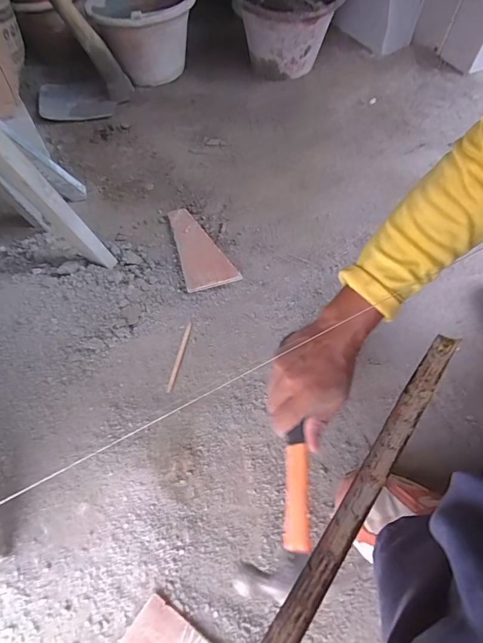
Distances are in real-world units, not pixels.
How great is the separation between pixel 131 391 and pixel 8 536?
0.234 metres

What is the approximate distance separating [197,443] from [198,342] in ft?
0.526

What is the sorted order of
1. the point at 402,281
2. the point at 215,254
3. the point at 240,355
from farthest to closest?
the point at 215,254
the point at 240,355
the point at 402,281

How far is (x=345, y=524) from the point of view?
0.611 ft

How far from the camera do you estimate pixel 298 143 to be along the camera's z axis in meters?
0.862

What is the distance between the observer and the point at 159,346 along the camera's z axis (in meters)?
0.598

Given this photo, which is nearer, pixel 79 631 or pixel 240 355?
pixel 79 631

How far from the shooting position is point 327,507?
0.485m

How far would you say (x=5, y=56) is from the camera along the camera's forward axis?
0.718 m

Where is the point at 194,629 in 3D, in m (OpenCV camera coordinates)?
(-0.054, 0.344, 0.413)

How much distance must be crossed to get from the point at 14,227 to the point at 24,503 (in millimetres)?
520

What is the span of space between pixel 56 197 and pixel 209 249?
0.261 m

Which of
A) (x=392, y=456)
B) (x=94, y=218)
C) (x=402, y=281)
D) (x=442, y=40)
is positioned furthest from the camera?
(x=442, y=40)

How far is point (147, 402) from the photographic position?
0.549m

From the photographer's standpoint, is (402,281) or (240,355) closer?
(402,281)

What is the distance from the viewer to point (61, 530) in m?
0.469

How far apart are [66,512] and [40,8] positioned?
107.7 cm

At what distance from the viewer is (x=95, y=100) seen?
35.84 inches

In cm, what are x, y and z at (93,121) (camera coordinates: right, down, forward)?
(-35.7, -48.2, 88.6)

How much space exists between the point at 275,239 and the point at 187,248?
0.554 ft

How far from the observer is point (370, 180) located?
0.798 m

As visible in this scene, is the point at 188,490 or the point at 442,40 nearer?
the point at 188,490

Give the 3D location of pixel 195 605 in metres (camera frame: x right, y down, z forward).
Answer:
(-0.054, 0.329, 0.429)
